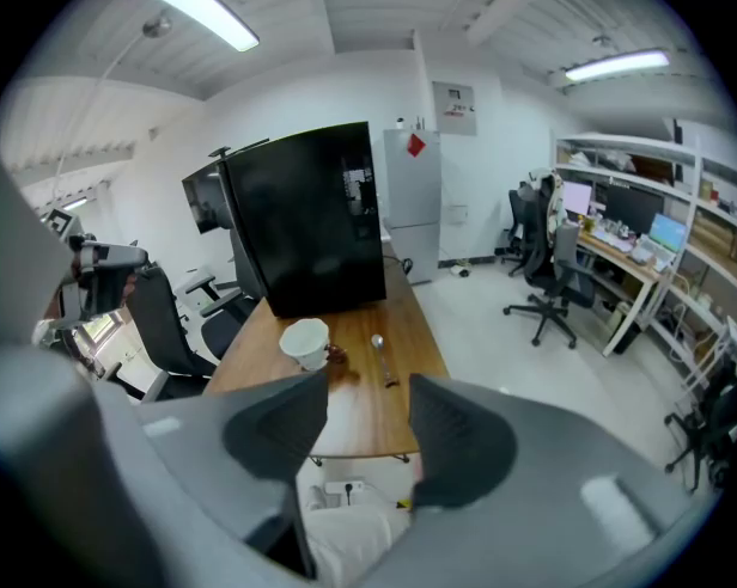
Nearer to camera: the spot at column 232, row 231, or the spoon near column 382, row 355? Answer: The spoon near column 382, row 355
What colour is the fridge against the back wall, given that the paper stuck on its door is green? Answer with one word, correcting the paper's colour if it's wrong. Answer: Red
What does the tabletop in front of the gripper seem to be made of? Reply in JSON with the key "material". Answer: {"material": "wood"}
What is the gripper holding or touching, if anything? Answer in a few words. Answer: Nothing, its jaws are empty
Range to the cup near column 304, row 343? No need to be exact. Say it as you would aloud. Answer: Sixteen inches
